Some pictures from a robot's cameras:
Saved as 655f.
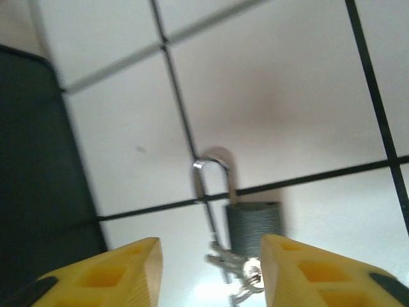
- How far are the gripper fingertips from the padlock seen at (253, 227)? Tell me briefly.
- I'd put it at 4.9 cm.
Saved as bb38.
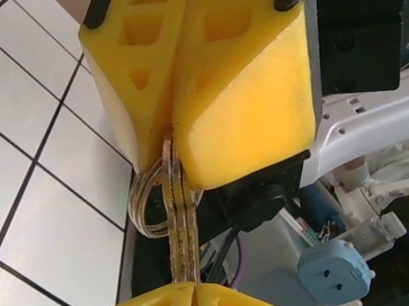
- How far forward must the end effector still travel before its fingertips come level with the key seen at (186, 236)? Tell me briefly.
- Around 0.7 cm to go.
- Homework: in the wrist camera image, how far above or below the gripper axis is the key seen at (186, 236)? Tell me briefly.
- Approximately 1.2 cm up.
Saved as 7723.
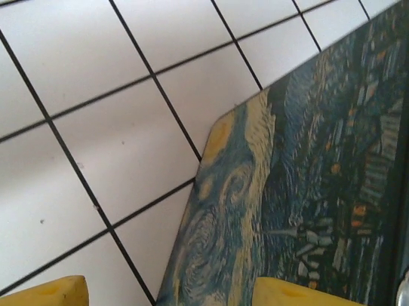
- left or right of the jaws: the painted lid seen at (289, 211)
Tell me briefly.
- Looks like right.
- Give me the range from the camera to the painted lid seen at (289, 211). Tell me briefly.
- Depth: 13.9 cm.
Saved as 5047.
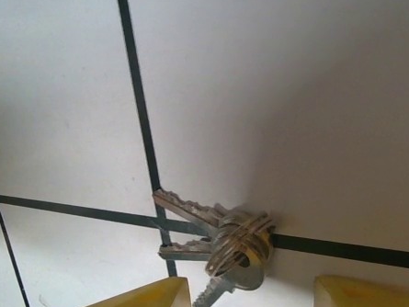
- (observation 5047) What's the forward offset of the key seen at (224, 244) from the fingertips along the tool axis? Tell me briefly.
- About 0.7 cm.
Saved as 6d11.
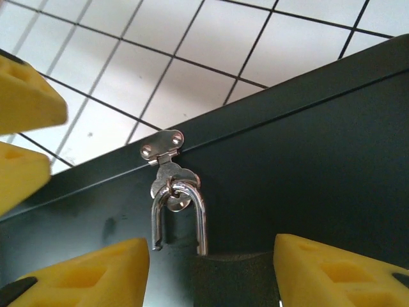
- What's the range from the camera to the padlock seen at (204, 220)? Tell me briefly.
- 10.3 cm.
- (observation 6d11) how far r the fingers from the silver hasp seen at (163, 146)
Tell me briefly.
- approx 5.2 cm
